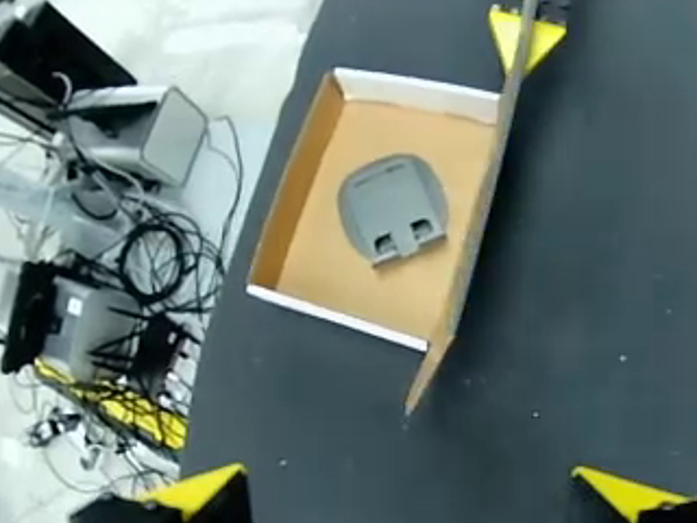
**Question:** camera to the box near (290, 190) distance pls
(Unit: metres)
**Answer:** Maybe 0.349 m.

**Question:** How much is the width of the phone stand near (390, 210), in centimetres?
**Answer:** About 8.1 cm.

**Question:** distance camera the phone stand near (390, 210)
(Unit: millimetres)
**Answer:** Its depth is about 343 mm.

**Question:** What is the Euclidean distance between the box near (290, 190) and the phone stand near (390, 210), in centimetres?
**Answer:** ~8.3 cm

